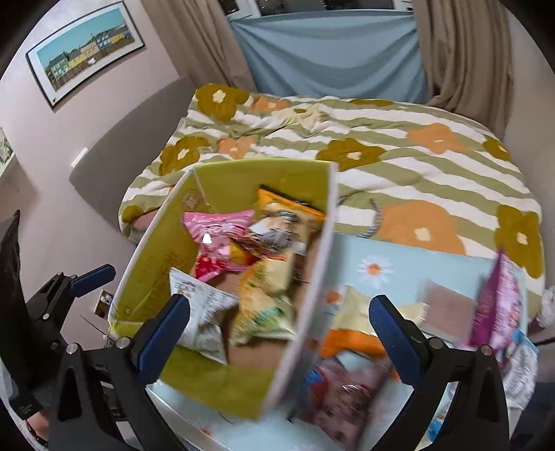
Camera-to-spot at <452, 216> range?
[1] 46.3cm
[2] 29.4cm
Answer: 1
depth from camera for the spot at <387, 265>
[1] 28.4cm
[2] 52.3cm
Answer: 1
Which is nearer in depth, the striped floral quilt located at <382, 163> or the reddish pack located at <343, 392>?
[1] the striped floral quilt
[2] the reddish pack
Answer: 2
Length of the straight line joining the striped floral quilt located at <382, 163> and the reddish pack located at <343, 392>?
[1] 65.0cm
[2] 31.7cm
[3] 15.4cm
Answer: 1
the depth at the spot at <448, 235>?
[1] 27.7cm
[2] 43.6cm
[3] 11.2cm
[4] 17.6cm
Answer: 2
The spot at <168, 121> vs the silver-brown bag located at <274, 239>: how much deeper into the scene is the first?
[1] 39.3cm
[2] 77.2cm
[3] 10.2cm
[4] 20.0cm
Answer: 2
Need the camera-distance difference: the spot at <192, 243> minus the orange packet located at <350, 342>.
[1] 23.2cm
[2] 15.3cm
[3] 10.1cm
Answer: 2
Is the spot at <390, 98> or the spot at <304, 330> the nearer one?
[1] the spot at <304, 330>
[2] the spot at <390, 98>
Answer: 1
